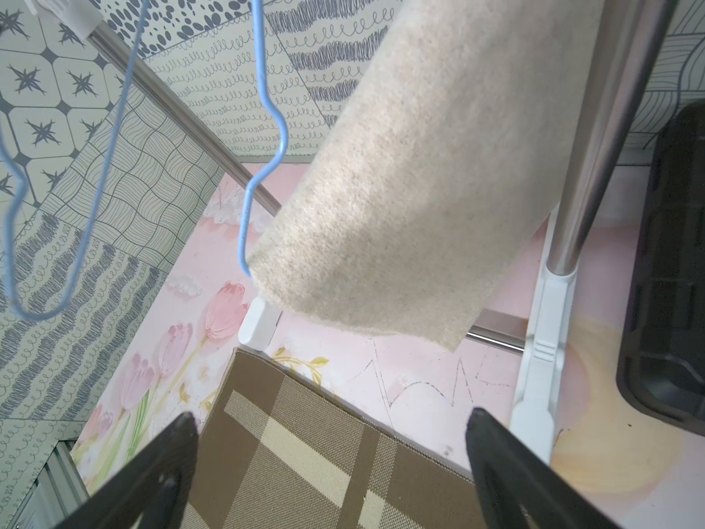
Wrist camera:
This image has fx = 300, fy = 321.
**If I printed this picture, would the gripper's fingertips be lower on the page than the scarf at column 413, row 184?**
yep

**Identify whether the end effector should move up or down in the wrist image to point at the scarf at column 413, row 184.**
up

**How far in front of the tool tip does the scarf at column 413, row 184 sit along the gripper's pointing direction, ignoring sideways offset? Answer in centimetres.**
8.6cm

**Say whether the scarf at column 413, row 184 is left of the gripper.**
nope

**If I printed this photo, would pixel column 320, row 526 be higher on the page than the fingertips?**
nope

